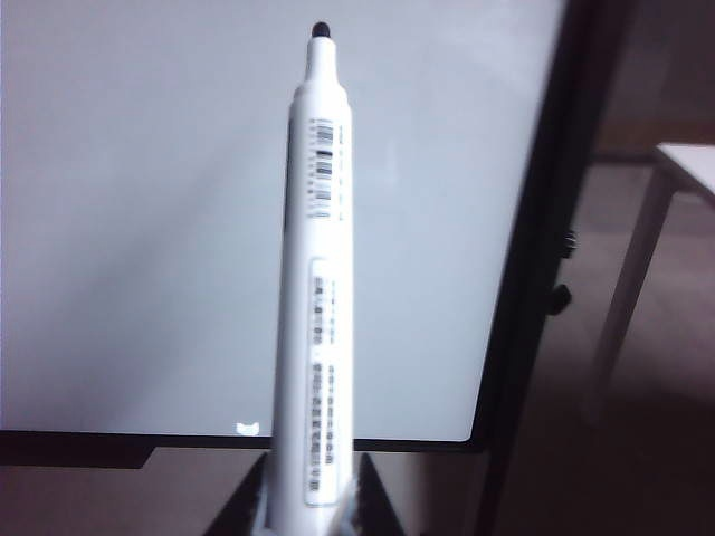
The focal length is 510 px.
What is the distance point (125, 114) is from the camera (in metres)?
0.33

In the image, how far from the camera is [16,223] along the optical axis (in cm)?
37.5

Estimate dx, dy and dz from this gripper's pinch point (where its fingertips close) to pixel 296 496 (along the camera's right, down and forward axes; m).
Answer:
(-0.002, -0.001, -0.016)

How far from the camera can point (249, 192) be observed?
0.36 metres

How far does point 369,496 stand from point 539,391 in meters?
1.54

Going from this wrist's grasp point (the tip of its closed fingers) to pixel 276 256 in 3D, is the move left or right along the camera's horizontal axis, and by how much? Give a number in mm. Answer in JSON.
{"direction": "left", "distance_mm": 58}

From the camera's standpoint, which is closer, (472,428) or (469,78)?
(469,78)

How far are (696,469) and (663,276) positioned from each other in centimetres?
99.7

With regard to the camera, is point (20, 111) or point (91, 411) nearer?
point (20, 111)

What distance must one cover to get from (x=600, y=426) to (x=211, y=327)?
4.235ft

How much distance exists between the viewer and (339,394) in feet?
0.29

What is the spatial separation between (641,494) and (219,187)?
1280 mm

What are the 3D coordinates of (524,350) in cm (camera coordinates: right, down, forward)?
(13.2, 6.9, 41.9)

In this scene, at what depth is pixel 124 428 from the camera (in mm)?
485

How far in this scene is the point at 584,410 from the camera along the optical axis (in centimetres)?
143.0

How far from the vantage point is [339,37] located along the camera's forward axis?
30.5 centimetres

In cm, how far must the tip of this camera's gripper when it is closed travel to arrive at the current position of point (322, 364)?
2.1

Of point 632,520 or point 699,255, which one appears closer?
point 632,520

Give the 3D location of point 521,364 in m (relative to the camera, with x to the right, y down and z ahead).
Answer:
(0.132, 0.082, 0.427)

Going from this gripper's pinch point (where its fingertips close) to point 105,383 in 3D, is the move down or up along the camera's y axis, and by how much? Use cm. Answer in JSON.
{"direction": "down", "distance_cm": 6.8}

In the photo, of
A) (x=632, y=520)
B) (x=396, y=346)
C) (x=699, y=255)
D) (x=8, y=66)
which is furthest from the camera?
(x=699, y=255)

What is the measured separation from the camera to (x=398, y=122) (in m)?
0.33

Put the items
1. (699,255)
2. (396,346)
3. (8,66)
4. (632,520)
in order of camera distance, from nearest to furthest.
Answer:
(8,66) < (396,346) < (632,520) < (699,255)

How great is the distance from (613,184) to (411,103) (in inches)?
115.54

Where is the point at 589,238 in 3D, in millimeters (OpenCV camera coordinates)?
(1030, -128, 2331)

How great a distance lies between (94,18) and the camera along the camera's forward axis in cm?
30.1

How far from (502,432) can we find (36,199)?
428mm
